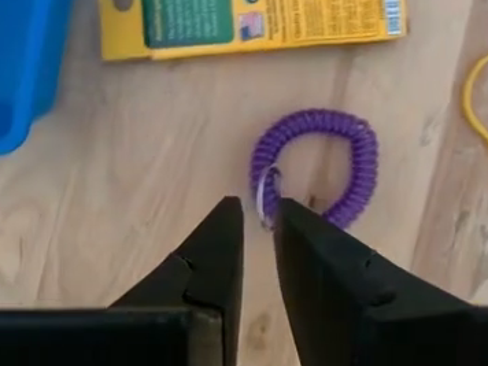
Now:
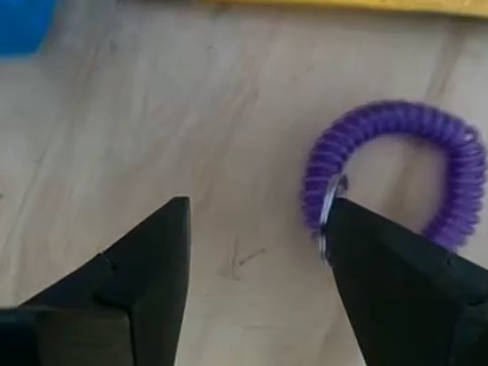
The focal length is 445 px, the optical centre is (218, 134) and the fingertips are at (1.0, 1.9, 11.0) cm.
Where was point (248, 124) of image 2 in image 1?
[207, 141]
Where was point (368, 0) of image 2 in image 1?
[273, 44]
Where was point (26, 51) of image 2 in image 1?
[46, 111]
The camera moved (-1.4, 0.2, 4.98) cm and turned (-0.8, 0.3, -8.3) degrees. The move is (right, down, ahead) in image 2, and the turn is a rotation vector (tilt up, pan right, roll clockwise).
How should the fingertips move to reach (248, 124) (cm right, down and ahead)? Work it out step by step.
Same point in image 1: (207, 141)
Lens distortion: small
With the camera's turn undone = (207, 141) rotated by (0.8, -0.3, 8.3) degrees = (204, 133)
Shift in x = 204 - 248 = -44 px
Pixels from centre = 204 - 218 = -14 px
Depth = (focal length * move right - pixels from centre * move ahead) / shift = (445 * (-1.4) - (-14) * 4.98) / (-44) = (-623 - (-69.72)) / (-44) = -553.28 / (-44) = 12.6 cm
Right of the camera = (x - centre x) * depth / focal length = (248 - 218) * 12.6 / 445 = 0.8 cm
Down from the camera = (y - centre y) * depth / focal length = (124 - 134) * 12.6 / 445 = -0.3 cm
Offset = (right, down, depth) - fingertips = (0.8, -0.3, 12.6) - (1.0, 1.9, 11.0) = (-0.2, -2.2, 1.6) cm
Between the fingers? no
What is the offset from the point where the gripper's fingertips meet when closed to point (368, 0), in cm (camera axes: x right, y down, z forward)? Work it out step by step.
Same point in image 1: (273, 44)
Lens distortion: small
With the camera's turn undone = (273, 44) rotated by (0.8, -0.3, 8.3) degrees = (284, 46)
Shift in x = 284 - 368 = -84 px
Pixels from centre = 284 - 218 = 66 px
Depth = (focal length * move right - pixels from centre * move ahead) / shift = (445 * (-1.4) - 66 * 4.98) / (-84) = (-623 - 328.68) / (-84) = -951.68 / (-84) = 11.3 cm
Right of the camera = (x - centre x) * depth / focal length = (368 - 218) * 11.3 / 445 = 3.8 cm
Down from the camera = (y - centre y) * depth / focal length = (0 - 134) * 11.3 / 445 = -3.4 cm
Offset = (right, down, depth) - fingertips = (3.8, -3.4, 11.3) - (1.0, 1.9, 11.0) = (2.8, -5.3, 0.3) cm
Between the fingers? no
